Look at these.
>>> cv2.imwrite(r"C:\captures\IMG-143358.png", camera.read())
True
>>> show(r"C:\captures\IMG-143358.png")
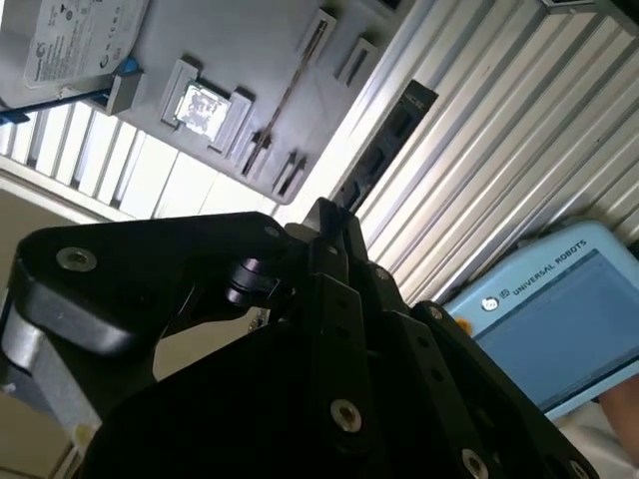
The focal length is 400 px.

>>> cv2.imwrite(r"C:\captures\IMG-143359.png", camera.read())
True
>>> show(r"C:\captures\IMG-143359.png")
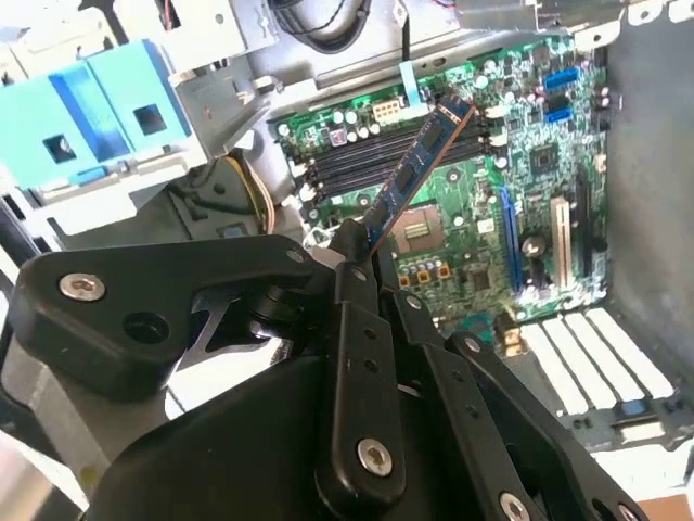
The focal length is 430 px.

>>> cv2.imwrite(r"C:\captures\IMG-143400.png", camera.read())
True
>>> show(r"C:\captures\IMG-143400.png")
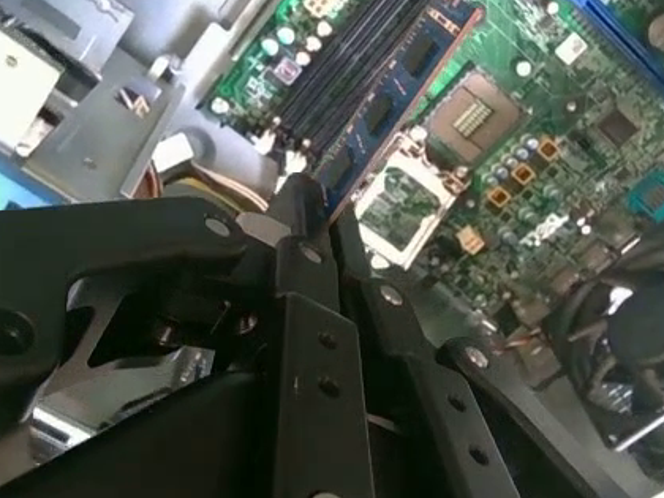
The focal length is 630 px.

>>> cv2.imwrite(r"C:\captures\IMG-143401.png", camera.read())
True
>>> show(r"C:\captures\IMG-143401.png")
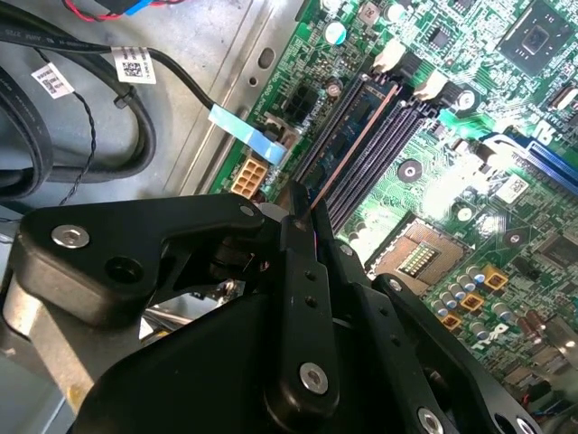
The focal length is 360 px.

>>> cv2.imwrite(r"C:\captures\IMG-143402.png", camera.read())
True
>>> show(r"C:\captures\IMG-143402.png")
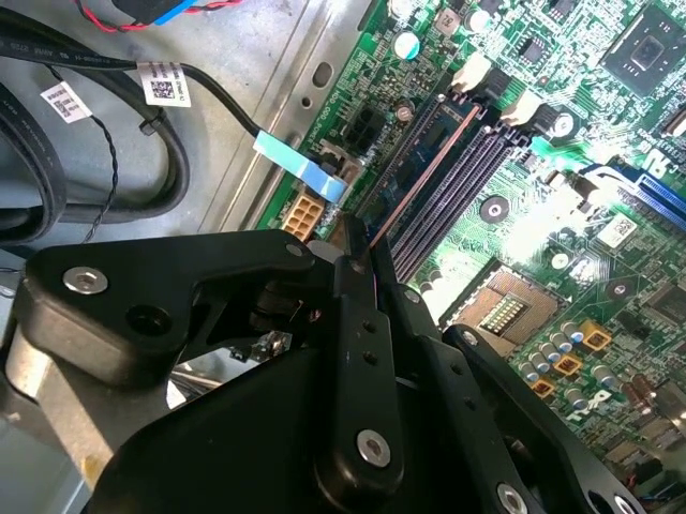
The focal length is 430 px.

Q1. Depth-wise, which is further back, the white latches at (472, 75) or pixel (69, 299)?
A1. white latches at (472, 75)

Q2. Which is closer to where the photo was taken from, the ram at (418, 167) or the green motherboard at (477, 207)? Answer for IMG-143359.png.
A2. ram

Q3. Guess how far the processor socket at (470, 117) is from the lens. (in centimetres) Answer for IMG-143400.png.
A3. 34.2

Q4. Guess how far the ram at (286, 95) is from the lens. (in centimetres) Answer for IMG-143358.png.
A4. 32.4

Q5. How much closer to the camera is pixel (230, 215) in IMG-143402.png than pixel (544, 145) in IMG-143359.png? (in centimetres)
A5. 14.6

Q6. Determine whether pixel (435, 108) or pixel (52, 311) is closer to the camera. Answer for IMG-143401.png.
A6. pixel (52, 311)

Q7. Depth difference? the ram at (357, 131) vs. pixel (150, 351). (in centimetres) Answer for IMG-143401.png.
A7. 9.6

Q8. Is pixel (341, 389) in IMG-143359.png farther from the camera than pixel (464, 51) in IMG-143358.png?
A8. Nope.

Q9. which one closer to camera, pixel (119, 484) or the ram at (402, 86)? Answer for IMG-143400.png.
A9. pixel (119, 484)

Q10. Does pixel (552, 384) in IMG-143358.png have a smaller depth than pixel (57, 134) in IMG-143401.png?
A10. Nope.

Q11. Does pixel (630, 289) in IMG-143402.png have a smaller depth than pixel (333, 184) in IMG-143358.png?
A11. Yep.

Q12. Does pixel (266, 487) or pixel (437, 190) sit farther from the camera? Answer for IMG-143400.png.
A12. pixel (437, 190)

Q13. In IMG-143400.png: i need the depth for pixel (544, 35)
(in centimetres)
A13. 32.2

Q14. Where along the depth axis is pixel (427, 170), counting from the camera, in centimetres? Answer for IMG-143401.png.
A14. 17.4

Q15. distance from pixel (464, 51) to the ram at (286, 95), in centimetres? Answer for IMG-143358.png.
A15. 14.8

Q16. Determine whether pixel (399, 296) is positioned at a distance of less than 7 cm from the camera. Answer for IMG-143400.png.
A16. Nope.

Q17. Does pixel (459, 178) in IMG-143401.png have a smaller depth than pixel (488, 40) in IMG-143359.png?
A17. Yep.

